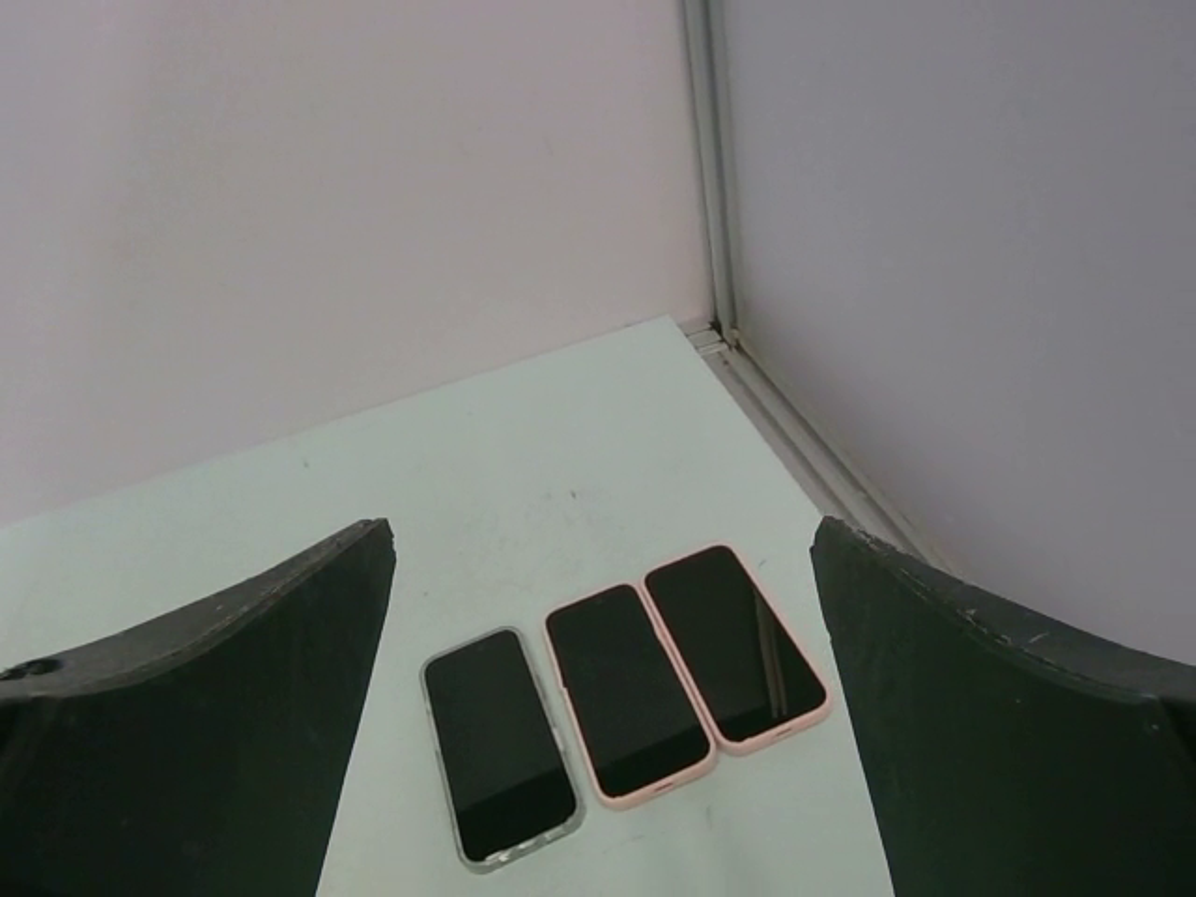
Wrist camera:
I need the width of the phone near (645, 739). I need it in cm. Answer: Best guess: 7.2 centimeters.
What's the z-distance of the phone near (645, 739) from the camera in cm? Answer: The camera is 43.5 centimeters from the phone near (645, 739).
